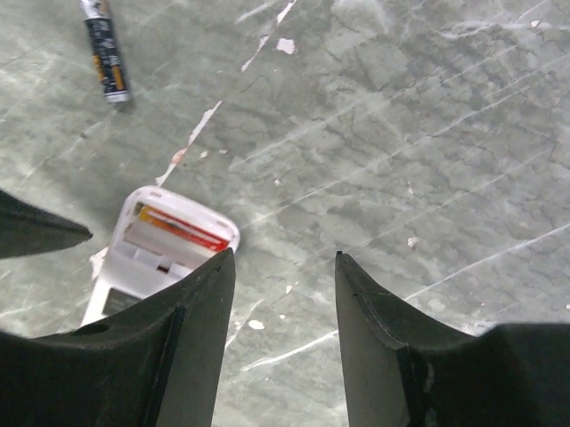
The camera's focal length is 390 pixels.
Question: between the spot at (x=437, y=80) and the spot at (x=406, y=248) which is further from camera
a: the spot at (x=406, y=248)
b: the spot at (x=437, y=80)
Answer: a

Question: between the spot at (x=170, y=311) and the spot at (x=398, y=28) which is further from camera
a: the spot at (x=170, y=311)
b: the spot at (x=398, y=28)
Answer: b

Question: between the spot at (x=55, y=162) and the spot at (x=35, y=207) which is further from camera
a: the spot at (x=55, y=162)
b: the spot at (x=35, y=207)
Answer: a

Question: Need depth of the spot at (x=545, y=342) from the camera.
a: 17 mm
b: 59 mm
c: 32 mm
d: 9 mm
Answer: c

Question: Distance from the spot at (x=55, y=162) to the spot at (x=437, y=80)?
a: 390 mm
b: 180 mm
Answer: b

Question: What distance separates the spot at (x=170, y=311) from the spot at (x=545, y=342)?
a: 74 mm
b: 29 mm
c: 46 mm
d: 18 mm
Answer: a

